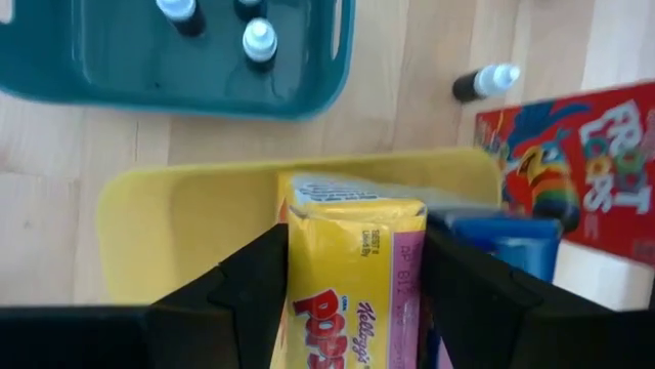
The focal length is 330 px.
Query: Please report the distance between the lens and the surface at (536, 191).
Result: The surface at (536, 191) sits 17.8 centimetres from the camera.
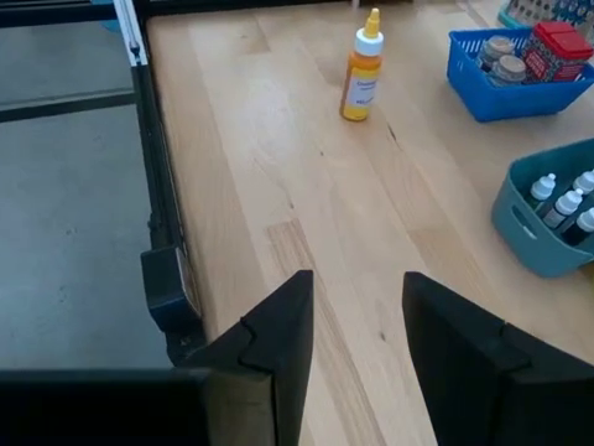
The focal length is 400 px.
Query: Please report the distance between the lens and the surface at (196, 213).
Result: The surface at (196, 213) sits 37.4 centimetres from the camera.
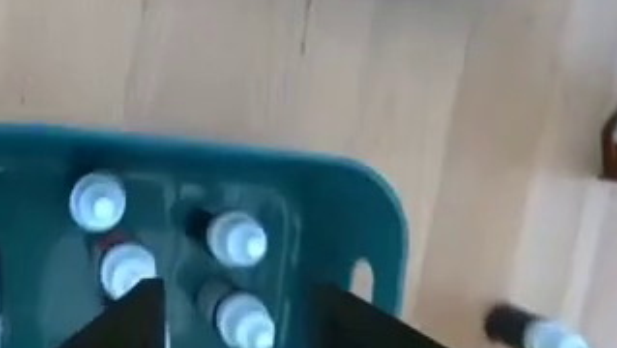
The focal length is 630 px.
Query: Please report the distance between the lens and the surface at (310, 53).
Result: The surface at (310, 53) sits 25.7 centimetres from the camera.
